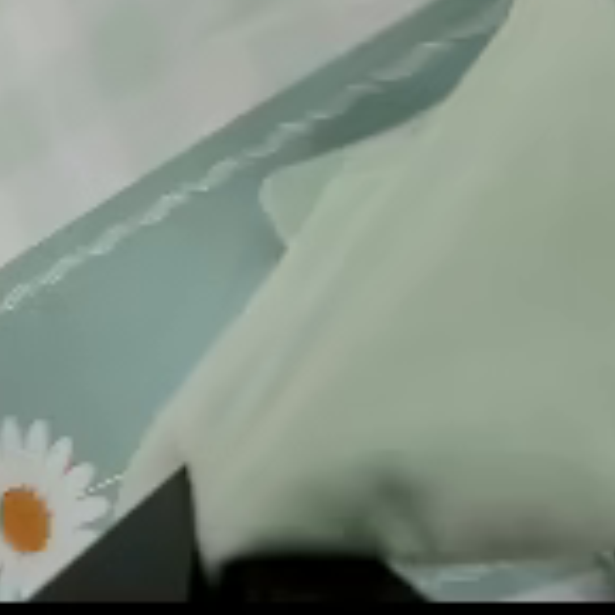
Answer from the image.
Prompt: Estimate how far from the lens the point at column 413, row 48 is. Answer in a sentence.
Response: From the viewpoint of this photo, the point at column 413, row 48 is 0.446 meters away.

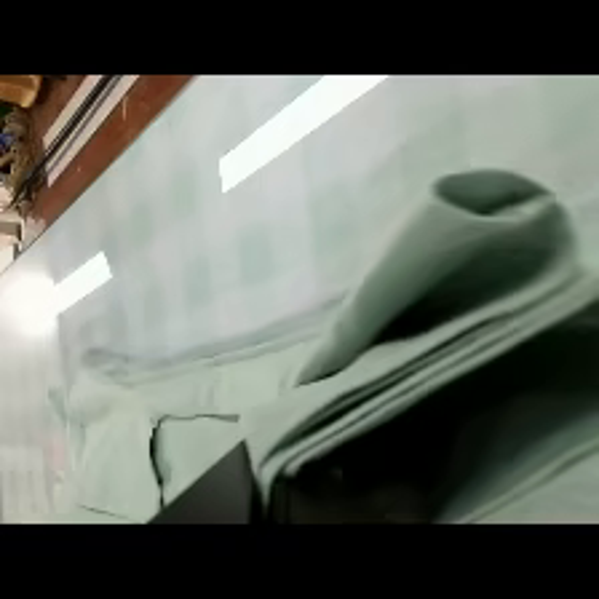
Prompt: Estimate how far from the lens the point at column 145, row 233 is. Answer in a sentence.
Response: From the viewpoint of this photo, the point at column 145, row 233 is 0.558 meters away.

